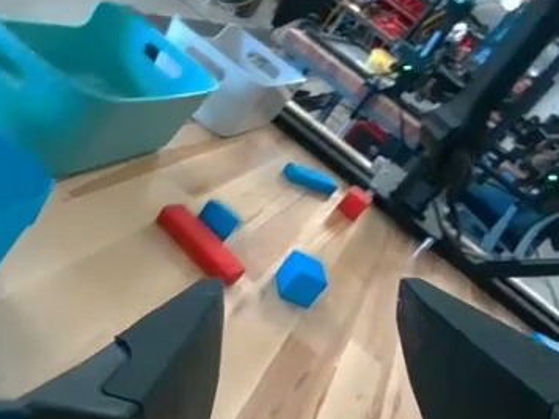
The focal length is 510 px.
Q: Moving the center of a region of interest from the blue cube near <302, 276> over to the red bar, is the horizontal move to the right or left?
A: left
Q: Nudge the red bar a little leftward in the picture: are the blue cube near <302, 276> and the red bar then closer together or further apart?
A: further apart
